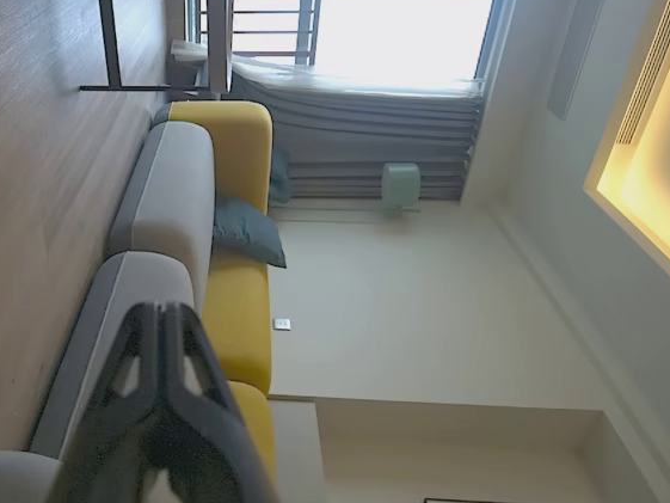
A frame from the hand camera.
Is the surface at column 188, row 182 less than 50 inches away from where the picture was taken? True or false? false
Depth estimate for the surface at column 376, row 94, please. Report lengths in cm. 368.9 centimetres
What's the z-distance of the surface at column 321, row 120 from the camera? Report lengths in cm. 372.1 centimetres
